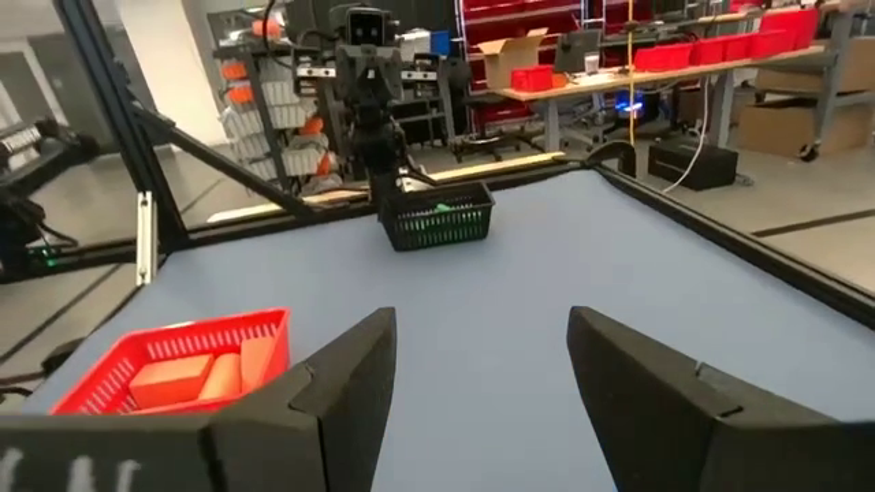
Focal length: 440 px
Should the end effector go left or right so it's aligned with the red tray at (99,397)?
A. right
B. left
B
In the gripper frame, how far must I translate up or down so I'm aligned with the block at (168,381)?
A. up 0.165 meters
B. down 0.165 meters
B
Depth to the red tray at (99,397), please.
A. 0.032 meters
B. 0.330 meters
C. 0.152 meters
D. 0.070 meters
B
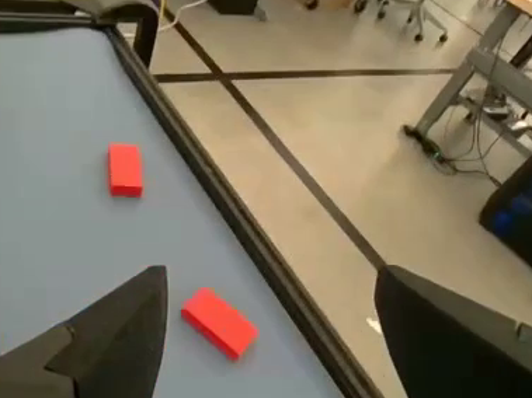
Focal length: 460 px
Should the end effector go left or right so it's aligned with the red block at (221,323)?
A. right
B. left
B
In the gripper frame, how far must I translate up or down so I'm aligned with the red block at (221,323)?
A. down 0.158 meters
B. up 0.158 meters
A
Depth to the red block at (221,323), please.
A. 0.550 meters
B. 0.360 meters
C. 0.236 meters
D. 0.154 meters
B
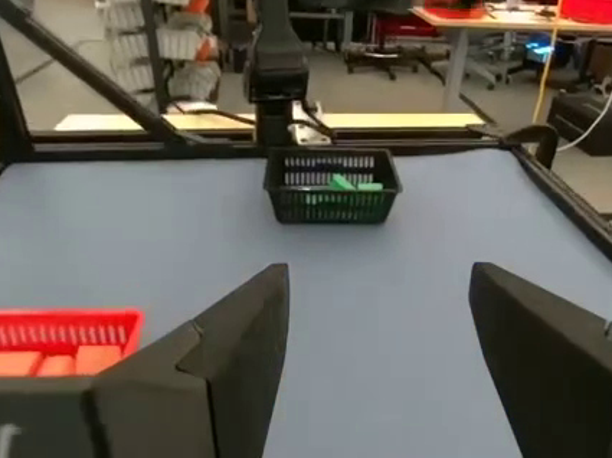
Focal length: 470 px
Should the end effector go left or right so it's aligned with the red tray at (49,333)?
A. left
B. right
A
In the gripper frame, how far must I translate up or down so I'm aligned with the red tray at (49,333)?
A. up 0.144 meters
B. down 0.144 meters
B
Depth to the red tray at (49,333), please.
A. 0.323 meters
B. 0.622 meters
A
